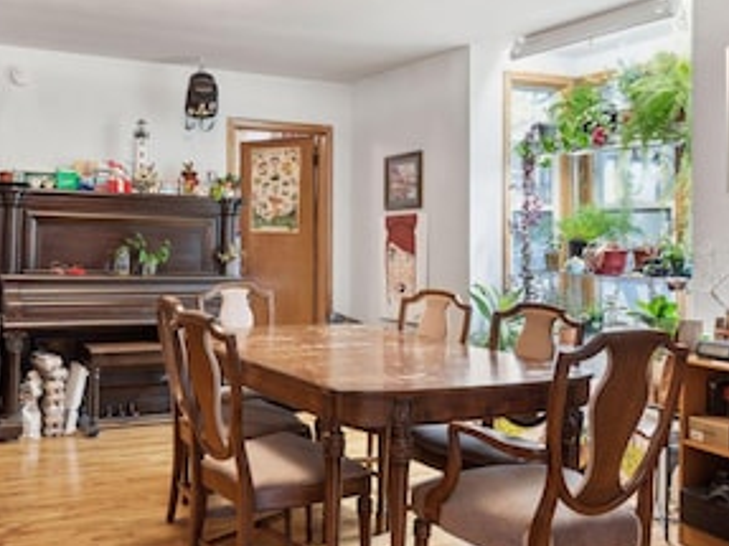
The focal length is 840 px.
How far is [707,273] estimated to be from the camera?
12.7 ft

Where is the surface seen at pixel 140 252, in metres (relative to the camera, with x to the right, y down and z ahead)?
(-1.51, -0.14, 5.54)

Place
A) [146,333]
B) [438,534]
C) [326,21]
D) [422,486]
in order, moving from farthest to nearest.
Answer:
[146,333] > [326,21] > [438,534] > [422,486]

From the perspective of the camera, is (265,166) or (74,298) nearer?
(74,298)

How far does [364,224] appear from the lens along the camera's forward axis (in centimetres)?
649

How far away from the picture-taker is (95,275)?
5.25 meters

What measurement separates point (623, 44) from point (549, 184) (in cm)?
96

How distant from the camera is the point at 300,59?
5783mm

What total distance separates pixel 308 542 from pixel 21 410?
7.73 feet

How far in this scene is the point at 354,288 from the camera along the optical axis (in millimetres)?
6609

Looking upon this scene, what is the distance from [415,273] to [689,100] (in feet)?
7.66

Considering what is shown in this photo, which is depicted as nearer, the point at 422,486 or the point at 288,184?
the point at 422,486

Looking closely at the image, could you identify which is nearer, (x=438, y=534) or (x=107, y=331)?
(x=438, y=534)

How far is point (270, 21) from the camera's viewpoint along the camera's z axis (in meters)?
4.75

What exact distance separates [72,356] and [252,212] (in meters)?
1.79

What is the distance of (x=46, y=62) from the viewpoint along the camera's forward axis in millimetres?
5421

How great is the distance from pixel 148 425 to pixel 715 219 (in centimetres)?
345

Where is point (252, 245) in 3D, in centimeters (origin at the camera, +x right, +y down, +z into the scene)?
(-87, -22, 636)

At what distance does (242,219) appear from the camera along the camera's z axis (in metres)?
6.28

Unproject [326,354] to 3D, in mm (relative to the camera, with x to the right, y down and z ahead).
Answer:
(-146, 295, 3067)

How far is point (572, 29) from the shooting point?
4.83 meters

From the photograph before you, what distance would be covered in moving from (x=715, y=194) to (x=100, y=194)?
3.57 meters

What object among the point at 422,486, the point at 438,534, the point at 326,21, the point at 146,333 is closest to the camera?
the point at 422,486
